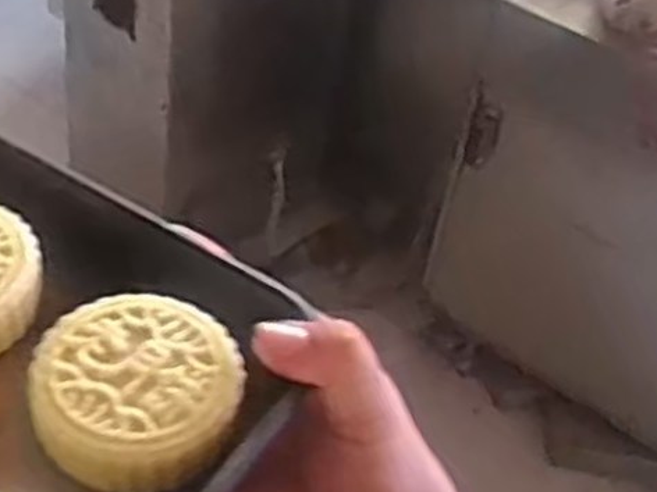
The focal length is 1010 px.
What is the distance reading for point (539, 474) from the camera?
6.173ft

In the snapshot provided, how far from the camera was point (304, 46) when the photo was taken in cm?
204.7

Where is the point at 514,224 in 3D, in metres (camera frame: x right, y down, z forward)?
(0.339, -0.044, 1.874)

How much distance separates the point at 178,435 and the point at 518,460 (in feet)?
5.392

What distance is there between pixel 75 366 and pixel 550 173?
148.7 centimetres

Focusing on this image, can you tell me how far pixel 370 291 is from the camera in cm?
234.2

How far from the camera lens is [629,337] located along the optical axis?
1.837m

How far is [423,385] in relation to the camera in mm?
1960

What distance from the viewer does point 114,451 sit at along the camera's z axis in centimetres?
34.1

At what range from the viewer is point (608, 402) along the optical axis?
1953mm

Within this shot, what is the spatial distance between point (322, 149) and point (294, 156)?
6.5cm

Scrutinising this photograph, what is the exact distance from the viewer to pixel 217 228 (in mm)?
1729

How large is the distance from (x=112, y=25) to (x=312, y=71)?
55.2cm

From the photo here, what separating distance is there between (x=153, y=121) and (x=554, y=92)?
66.0cm

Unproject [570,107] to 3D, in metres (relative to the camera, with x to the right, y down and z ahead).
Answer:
(0.392, -0.228, 1.646)

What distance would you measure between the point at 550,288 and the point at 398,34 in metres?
0.553

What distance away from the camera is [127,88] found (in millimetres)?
1658

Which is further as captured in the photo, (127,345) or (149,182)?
(149,182)

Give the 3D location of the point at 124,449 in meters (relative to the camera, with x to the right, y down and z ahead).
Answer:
(-0.067, 0.066, 0.341)
